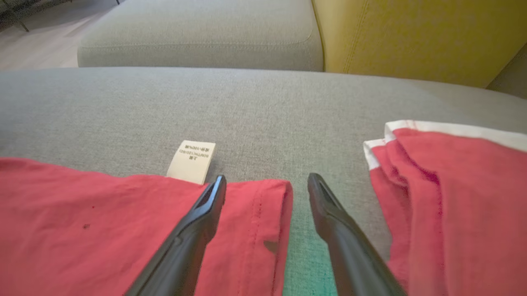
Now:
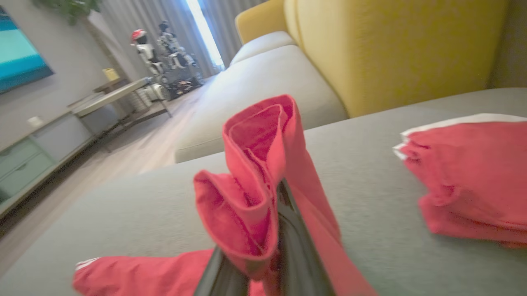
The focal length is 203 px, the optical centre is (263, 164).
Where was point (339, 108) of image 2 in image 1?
[317, 54]
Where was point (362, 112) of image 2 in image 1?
[342, 68]
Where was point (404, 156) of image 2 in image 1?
[374, 163]
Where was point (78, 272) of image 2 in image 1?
out of view
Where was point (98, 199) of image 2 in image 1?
out of view
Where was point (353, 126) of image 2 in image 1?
[320, 84]
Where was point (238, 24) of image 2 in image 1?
out of view
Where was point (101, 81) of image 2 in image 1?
out of view
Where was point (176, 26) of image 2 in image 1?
out of view
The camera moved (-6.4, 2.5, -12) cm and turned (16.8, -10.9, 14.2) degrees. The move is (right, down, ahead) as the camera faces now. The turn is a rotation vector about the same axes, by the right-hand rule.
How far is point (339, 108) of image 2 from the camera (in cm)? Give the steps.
Match in image 1: (317, 54)
Lens distortion: small
With the camera's turn undone = (317, 54) rotated by (-16.8, 10.9, -14.2) degrees = (331, 105)
Parallax in x = 331 - 339 = -8 px, too small to triangulate
Estimated depth ≈ 57.6 cm
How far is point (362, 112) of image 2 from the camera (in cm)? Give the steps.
Match in image 1: (342, 68)
Lens distortion: small
With the camera's turn undone = (342, 68) rotated by (-16.8, 10.9, -14.2) degrees = (360, 108)
Parallax in y = 108 - 112 = -4 px, too small to triangulate
Estimated depth ≈ 52.3 cm
